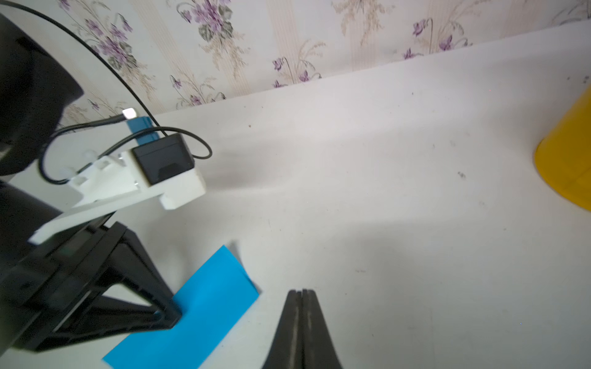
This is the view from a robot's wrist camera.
Query: Need depth of pixel (x=141, y=277) from the camera.
[1] 8.8 inches [2] 3.7 inches [3] 2.4 inches [4] 5.7 inches
Result: 4
Query: what's the real distance pixel (x=154, y=134) to pixel (x=130, y=70)
[1] 16.1 inches [2] 10.4 inches
Result: 1
Query: Depth check: is pixel (x=94, y=258) in front of pixel (x=521, y=201) from the camera's point of view?
[1] Yes [2] No
Result: 1
Query: How far off is pixel (x=150, y=83) from whoever took this picture?
[1] 23.9 inches [2] 8.4 inches [3] 11.9 inches [4] 16.9 inches
Result: 4
Query: Is pixel (x=411, y=161) more in the foreground than pixel (x=154, y=134)?
[1] Yes [2] No
Result: 2
Query: how far away is pixel (x=130, y=70) from the camera in this shot
[1] 65.0 inches [2] 16.4 inches [3] 32.6 inches [4] 8.2 inches
Result: 2
